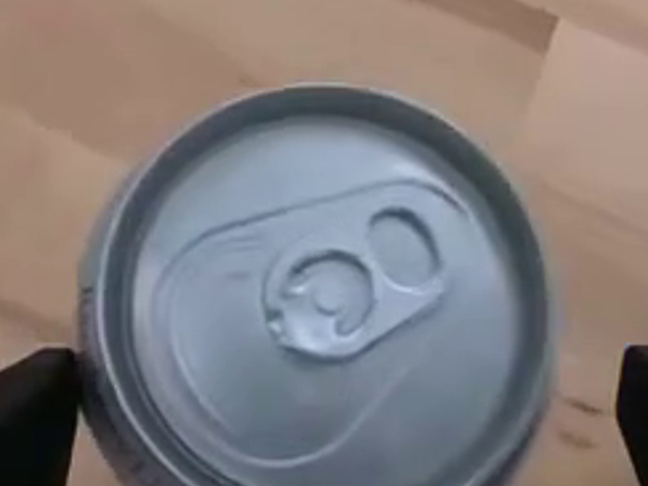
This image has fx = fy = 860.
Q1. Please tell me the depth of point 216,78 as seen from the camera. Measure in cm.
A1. About 24.1 cm.

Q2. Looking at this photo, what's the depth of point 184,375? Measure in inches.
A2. About 4.0 in.

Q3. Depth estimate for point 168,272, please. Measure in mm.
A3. About 103 mm.

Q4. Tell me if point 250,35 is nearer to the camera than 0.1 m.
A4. No.

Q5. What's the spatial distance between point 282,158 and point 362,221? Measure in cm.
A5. About 1.3 cm.

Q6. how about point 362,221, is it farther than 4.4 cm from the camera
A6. Yes.

